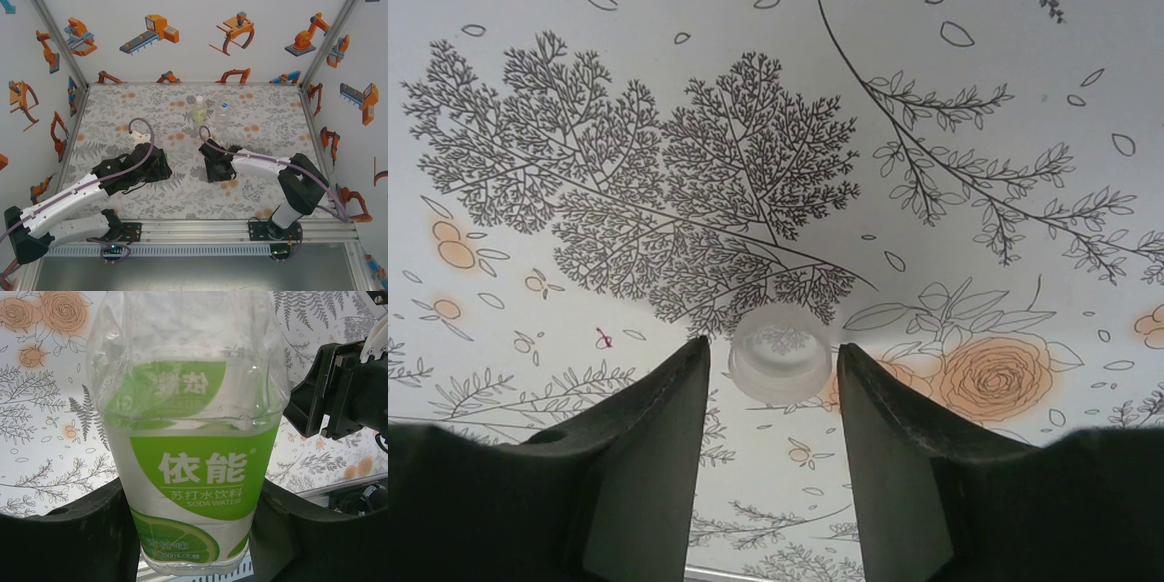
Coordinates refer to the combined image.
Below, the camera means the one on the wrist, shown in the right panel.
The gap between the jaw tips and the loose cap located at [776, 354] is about 0.006 m.
